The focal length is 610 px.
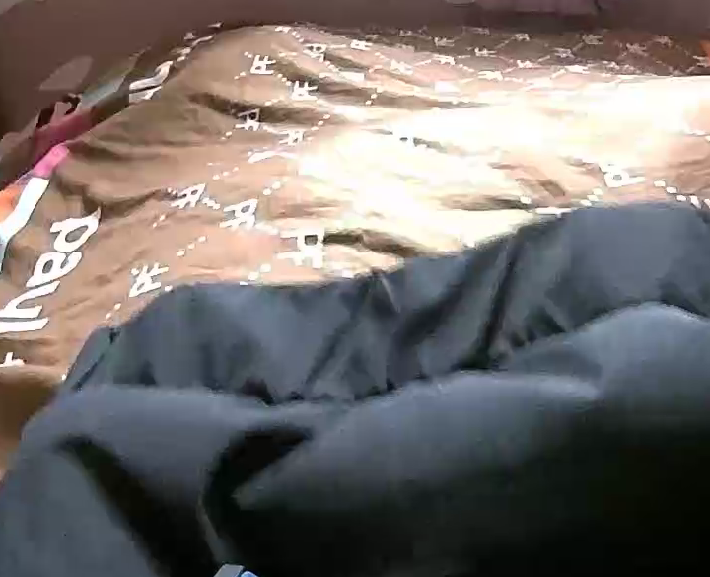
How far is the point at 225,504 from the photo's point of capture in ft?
0.384

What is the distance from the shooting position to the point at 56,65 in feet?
3.292

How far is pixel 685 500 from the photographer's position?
0.086 metres

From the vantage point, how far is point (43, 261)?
0.503m

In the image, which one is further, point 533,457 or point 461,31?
point 461,31

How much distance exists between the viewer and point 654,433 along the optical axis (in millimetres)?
88

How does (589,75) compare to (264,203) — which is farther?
(589,75)

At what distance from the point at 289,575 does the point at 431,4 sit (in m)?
1.002

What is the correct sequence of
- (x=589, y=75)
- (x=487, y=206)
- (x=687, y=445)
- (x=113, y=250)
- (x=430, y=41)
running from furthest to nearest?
1. (x=430, y=41)
2. (x=589, y=75)
3. (x=113, y=250)
4. (x=487, y=206)
5. (x=687, y=445)

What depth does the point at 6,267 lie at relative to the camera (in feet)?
1.662

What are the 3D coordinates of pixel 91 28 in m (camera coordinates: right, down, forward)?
(-0.503, -0.489, 0.969)

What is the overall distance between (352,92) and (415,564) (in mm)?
579

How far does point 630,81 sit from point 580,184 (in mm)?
291

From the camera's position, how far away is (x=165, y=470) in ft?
0.400

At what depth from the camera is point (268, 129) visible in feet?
1.935

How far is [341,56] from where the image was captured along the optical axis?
68.9cm

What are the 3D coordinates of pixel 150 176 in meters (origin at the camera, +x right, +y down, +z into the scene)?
(-0.203, -0.114, 0.566)

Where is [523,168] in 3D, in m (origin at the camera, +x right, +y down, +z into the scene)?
(0.112, -0.086, 0.403)

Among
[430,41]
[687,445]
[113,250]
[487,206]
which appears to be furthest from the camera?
[430,41]

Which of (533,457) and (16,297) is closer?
(533,457)

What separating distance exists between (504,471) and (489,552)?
0.015 metres

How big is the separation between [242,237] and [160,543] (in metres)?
0.265

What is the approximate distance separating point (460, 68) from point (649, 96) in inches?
11.61
